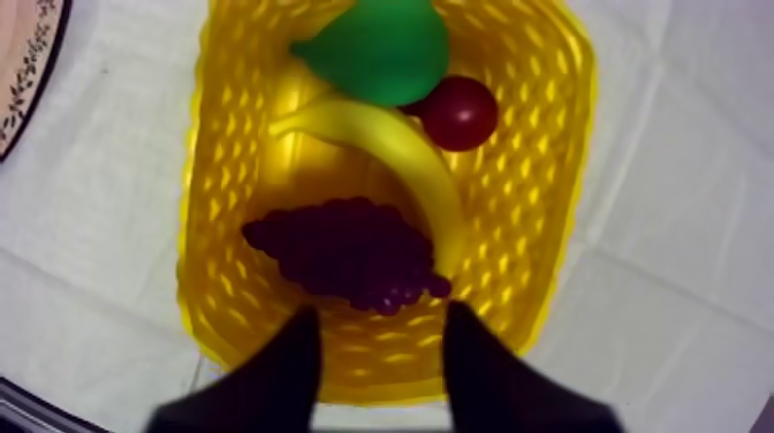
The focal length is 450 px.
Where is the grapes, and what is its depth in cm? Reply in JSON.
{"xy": [344, 248], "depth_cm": 24.2}
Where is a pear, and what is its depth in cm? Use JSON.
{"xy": [380, 47], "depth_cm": 21.4}
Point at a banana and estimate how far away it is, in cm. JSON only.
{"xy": [392, 144], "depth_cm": 24.7}
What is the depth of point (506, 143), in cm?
25.6
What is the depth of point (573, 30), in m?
0.19
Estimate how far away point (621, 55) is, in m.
0.29
